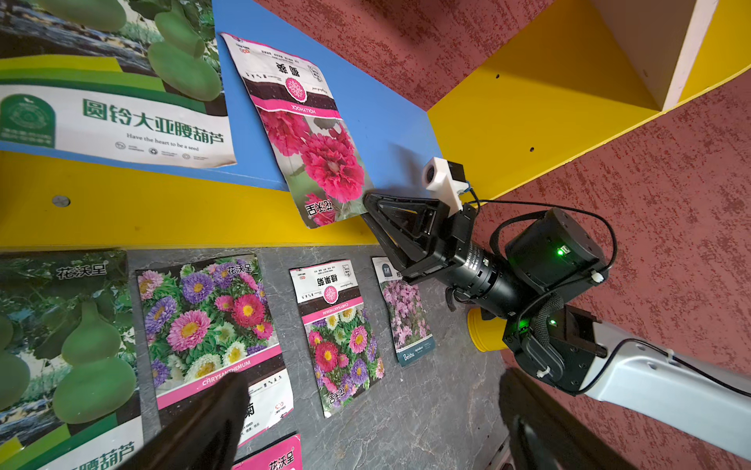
left or right of the gripper, the pink hollyhock seed bag at (314, 147)?
(1) left
(2) right
=> (1) left
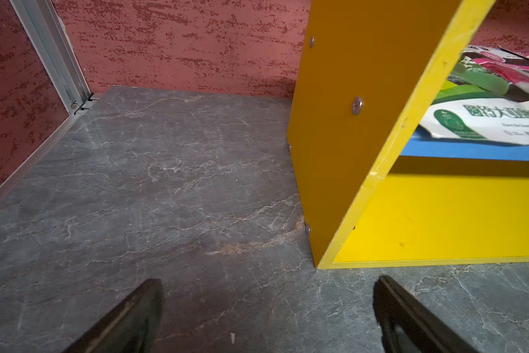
left or right of the gripper, the blue board at (422, 146)?
(1) right
(2) left
=> (1) right
